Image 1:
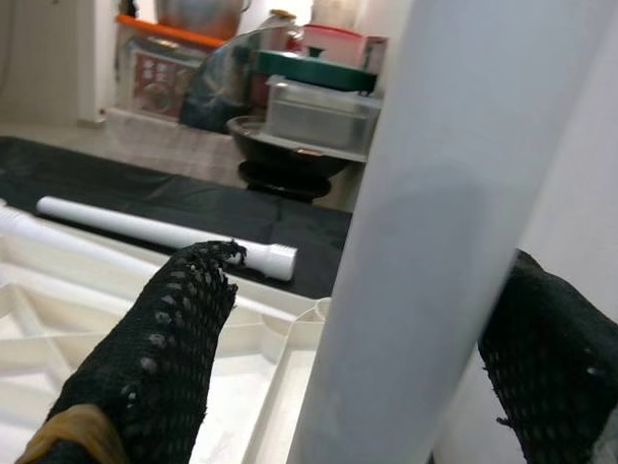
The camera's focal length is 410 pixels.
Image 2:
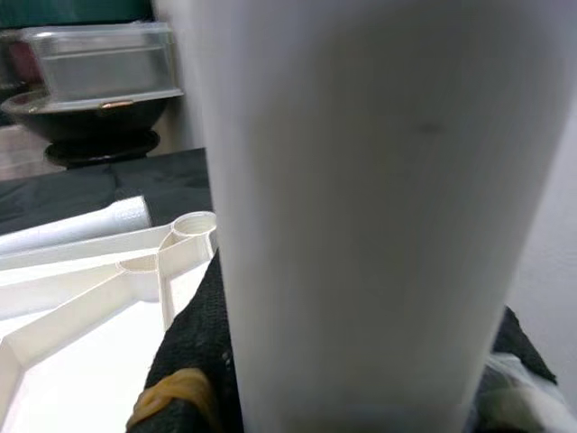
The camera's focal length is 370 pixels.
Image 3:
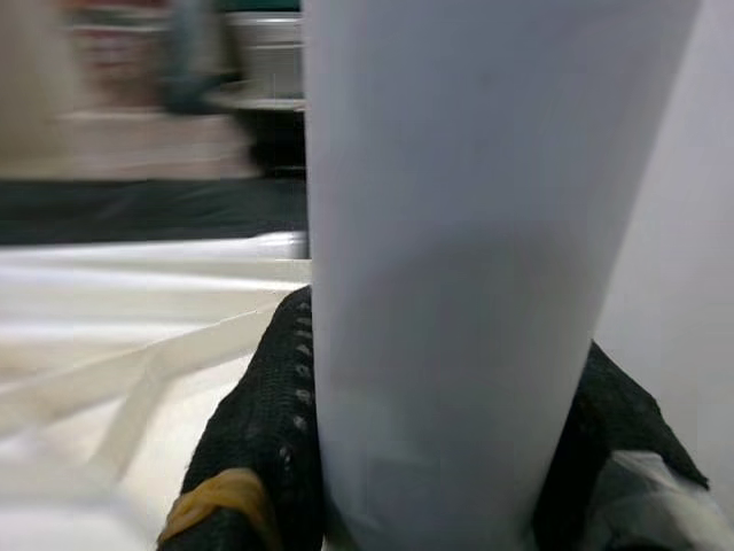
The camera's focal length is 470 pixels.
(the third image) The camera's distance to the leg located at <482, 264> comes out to six centimetres.
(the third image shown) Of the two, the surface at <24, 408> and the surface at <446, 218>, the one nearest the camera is the surface at <446, 218>.
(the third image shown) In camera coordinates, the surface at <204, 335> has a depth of thirty-five centimetres.
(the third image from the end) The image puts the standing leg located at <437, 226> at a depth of six centimetres.
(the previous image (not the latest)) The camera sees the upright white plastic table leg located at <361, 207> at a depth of five centimetres.
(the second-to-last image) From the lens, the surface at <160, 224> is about forty-three centimetres away.
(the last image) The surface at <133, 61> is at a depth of one hundred one centimetres.
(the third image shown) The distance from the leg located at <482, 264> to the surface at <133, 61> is one hundred eighteen centimetres.
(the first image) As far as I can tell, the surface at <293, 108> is ninety centimetres from the camera.
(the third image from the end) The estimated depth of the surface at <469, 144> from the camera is six centimetres.
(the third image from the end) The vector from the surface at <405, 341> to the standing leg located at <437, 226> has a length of two centimetres.
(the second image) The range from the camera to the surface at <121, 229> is thirty-nine centimetres.
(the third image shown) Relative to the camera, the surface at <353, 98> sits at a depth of five centimetres.
